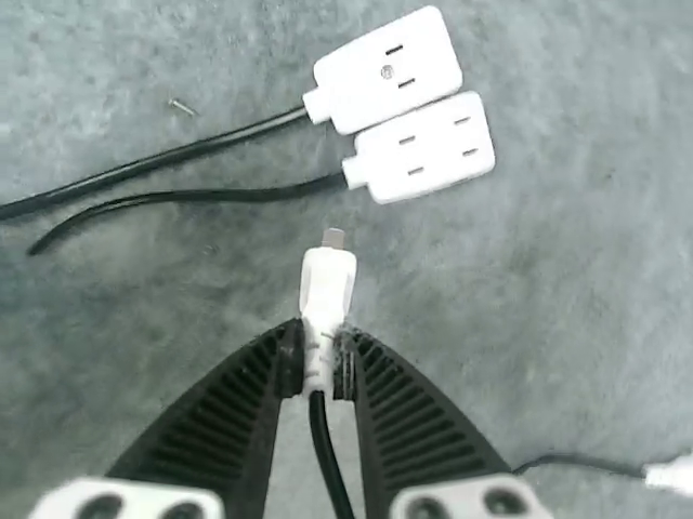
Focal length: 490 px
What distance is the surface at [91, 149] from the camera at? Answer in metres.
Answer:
Around 0.187 m
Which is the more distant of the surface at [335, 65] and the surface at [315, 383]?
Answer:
The surface at [335, 65]
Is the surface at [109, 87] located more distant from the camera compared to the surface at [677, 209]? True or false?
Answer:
False
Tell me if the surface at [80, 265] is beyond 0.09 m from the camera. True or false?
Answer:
True
